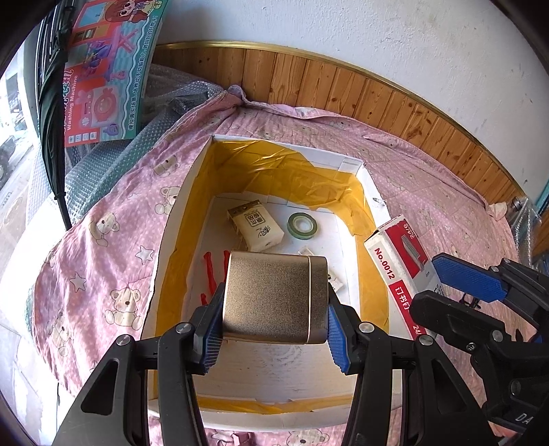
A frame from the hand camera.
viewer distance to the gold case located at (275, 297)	9.7 cm
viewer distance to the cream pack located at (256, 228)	29.6 cm
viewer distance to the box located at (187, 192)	21.1 cm
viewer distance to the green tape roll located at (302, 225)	33.8 cm
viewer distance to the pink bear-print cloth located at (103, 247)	23.3 cm
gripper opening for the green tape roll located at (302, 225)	4.9 cm
